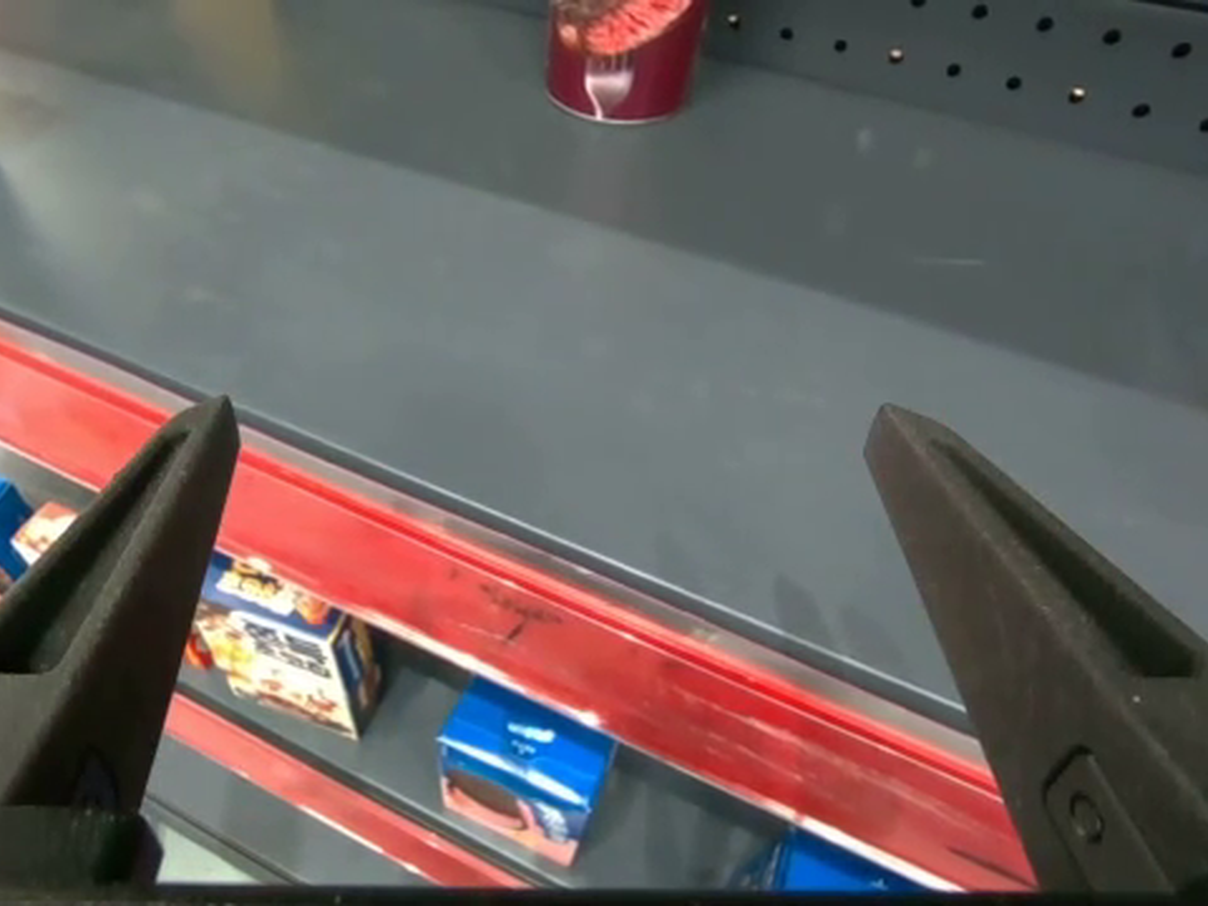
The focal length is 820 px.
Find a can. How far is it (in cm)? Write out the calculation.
Position in the image: (622, 41)
Endpoints: (549, 61), (693, 61)
Apparent size = 693 - 549 = 144 px
True size ~ 6.7 cm
Depth = focal length * true size / apparent size = 820 * 6.7 / 144 = 38.2 cm
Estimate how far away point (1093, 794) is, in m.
0.075
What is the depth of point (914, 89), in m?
0.390
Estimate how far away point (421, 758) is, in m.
0.587
